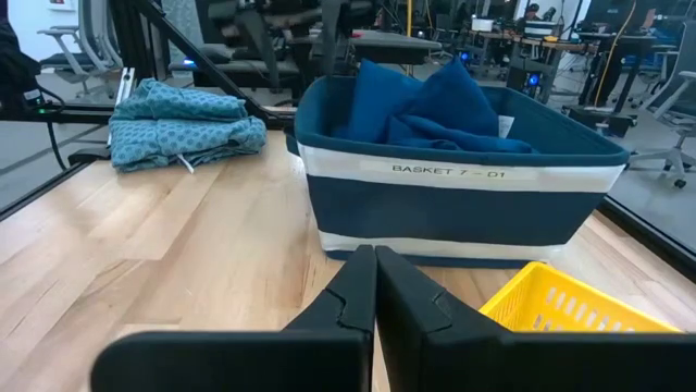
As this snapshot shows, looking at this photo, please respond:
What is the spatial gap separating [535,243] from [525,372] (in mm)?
329

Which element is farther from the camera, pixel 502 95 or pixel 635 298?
pixel 502 95

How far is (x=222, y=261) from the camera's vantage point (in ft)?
1.124

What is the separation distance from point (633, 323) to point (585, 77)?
4586 millimetres

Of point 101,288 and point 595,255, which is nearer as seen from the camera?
point 101,288

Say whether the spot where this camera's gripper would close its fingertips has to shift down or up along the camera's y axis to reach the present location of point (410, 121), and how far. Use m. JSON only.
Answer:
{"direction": "up", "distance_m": 0.099}

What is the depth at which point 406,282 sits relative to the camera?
79 mm

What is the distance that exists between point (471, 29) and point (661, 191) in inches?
113.91

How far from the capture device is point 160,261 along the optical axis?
1.108 feet

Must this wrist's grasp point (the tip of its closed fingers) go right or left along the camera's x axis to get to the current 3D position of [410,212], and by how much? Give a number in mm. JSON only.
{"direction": "right", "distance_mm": 46}

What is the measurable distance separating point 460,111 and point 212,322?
32.1cm

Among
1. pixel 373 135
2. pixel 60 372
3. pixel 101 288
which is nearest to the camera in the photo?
pixel 60 372

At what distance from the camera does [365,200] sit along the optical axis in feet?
0.972

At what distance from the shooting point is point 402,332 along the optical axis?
0.077m

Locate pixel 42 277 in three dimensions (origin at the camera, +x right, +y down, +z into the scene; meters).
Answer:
(-0.269, 0.071, 0.311)

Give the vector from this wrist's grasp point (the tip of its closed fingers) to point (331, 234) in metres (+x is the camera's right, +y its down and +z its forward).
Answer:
(-0.023, 0.016, 0.220)

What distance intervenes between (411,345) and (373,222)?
243mm

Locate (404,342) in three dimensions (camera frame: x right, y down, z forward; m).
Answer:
(0.013, 0.031, 0.076)

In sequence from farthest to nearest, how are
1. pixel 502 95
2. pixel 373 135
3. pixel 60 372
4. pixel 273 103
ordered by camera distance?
pixel 273 103 → pixel 502 95 → pixel 373 135 → pixel 60 372

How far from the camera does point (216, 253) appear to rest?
1.161ft

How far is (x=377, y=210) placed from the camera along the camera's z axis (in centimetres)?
30.4

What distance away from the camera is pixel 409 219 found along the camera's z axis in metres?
0.310

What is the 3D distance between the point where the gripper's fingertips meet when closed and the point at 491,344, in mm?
66

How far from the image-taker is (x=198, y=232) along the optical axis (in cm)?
38.4

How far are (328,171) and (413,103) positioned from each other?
16.3 cm

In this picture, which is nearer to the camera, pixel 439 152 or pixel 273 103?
pixel 439 152

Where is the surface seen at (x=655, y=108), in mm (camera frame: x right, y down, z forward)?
(2384, -684, 2669)
